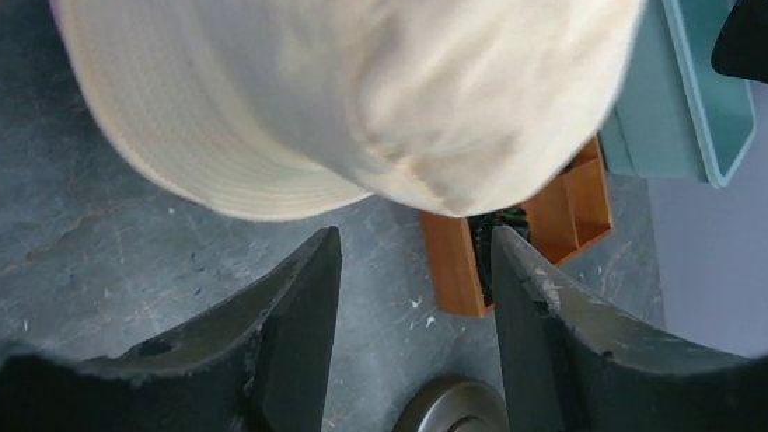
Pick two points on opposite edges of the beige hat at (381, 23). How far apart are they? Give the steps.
True span ≈ 23.0 cm
Endpoints: (62, 23), (635, 23)
Apparent span = 635 - 62 = 573 px
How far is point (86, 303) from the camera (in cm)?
29.9
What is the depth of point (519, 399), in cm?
10.5
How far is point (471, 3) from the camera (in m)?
0.16
